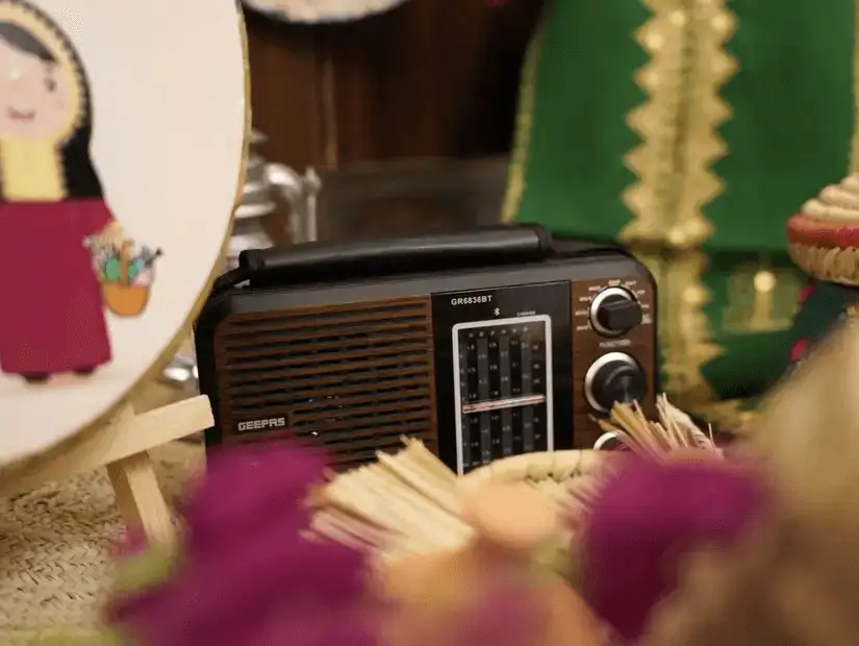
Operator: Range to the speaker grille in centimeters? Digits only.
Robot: 68.1
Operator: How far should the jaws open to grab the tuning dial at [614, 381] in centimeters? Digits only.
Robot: 3.3
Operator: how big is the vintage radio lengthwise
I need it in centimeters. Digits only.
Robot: 24.4
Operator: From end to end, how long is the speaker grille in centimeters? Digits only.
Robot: 11.2
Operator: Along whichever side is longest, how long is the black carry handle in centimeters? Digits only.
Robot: 16.7
